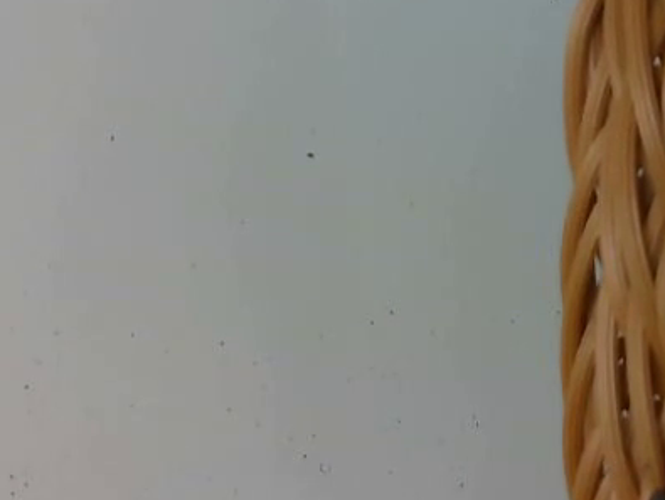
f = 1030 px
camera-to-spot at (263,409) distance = 26.6 centimetres.
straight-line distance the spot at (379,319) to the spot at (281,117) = 6.0 centimetres.
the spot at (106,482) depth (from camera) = 25.1 centimetres.
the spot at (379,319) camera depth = 27.9 centimetres.
